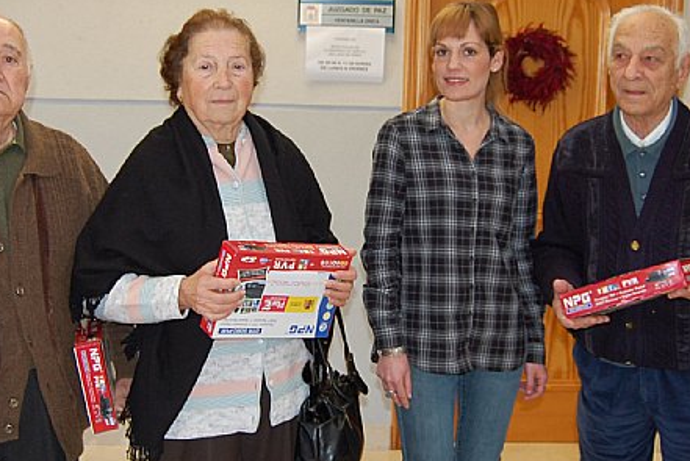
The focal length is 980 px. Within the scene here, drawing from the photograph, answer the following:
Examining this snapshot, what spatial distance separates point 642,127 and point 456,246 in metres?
0.54

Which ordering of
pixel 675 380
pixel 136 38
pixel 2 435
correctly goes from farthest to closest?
pixel 136 38 > pixel 675 380 > pixel 2 435

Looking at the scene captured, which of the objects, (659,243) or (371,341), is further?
(371,341)

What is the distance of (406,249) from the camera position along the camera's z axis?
241 cm

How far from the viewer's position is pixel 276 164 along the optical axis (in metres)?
2.16

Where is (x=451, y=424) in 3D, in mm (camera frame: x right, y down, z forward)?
(265, 484, 2443)

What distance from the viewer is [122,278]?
202 cm

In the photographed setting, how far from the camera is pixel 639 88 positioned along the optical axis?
2.36 m

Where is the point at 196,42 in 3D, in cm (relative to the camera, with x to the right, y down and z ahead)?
(-32, -40, 209)

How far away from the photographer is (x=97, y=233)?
2.05m

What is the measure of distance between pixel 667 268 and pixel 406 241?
0.60 meters

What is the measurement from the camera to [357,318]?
423 cm

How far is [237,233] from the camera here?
6.74 feet

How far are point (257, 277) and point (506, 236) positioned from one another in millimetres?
759

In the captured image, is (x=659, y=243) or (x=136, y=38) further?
(x=136, y=38)

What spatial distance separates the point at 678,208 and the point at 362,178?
6.68 feet

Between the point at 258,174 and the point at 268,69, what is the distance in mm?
2063

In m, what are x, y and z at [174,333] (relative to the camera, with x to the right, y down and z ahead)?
(-0.36, 0.22, 2.04)

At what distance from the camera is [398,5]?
4139 mm

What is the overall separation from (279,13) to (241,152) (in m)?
2.07

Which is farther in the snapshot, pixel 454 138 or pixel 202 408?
pixel 454 138

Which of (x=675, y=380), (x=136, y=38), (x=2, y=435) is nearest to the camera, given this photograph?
(x=2, y=435)

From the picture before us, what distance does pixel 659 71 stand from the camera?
237 cm
